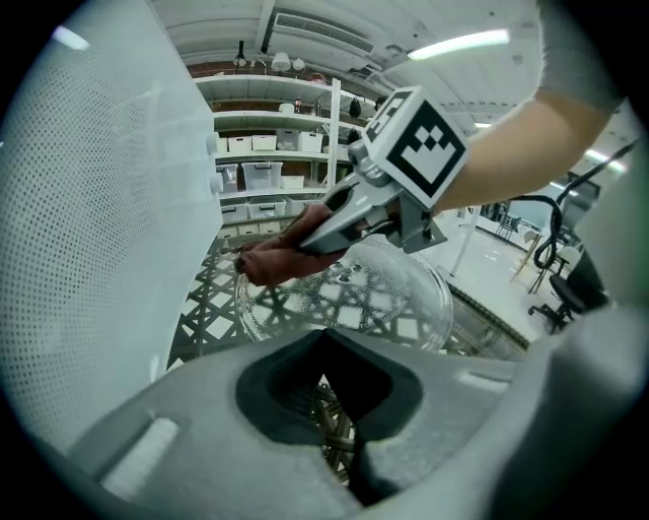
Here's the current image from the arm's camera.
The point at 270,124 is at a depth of 1470 millimeters.
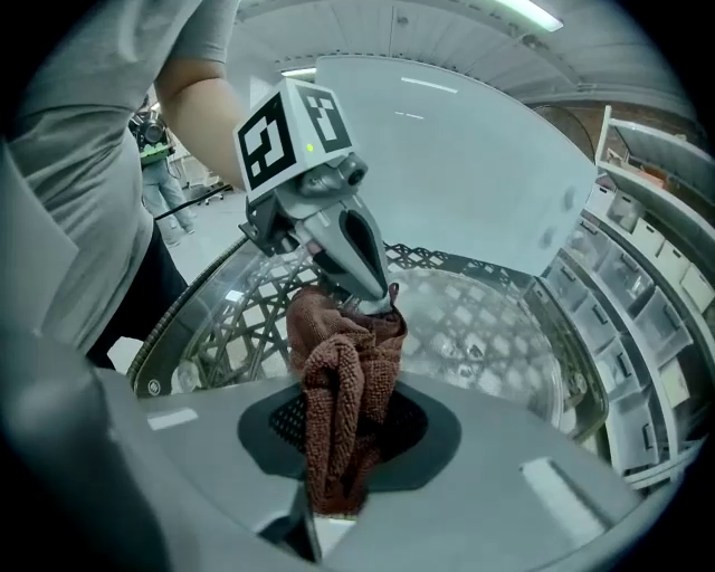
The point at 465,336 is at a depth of 173 millimeters.
